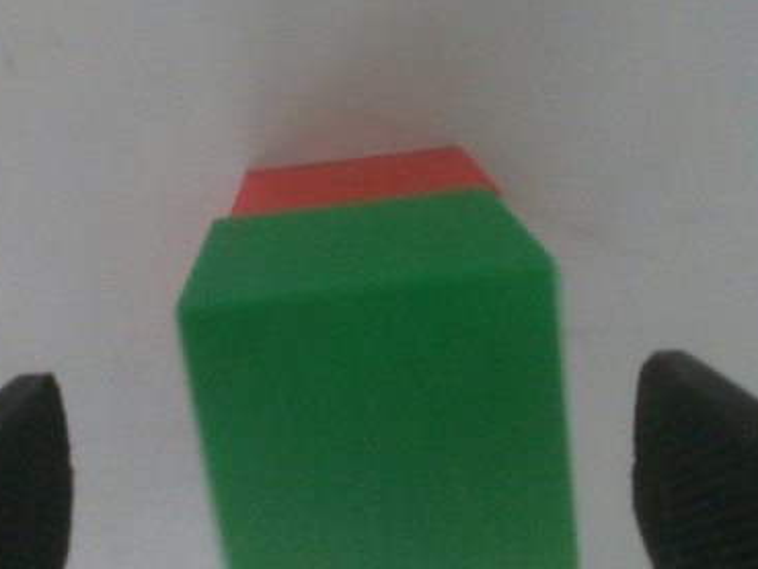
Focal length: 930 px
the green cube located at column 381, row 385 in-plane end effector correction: 3mm to the right, 5mm up
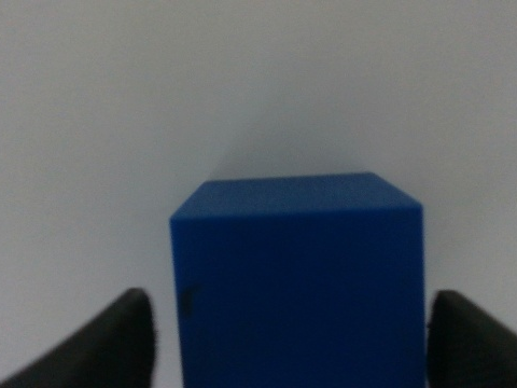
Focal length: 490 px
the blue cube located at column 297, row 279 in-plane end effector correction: 1mm to the right, 15mm up
